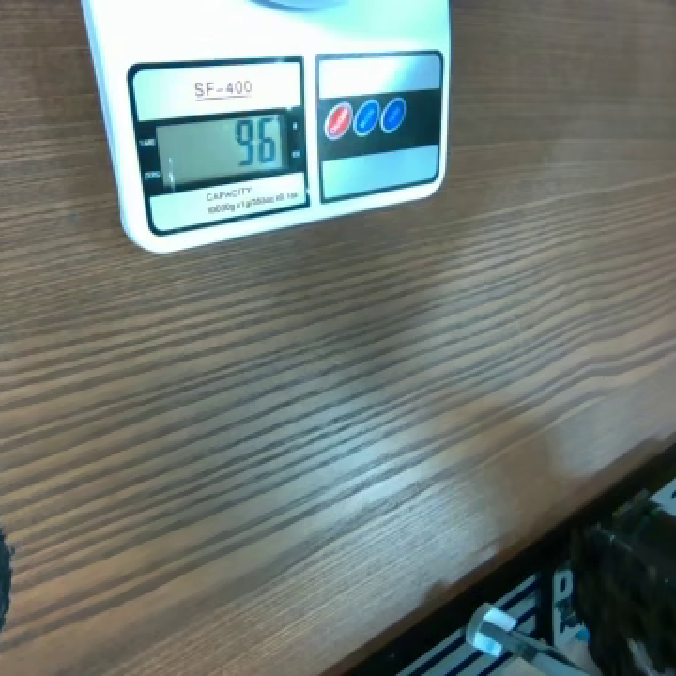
Prompt: Which way, left or right, is the correct direction to pan the camera to centre the display?
Response: left

Prompt: Should a rope on the display be pulled leftwards to centre it in the frame?
Response: no

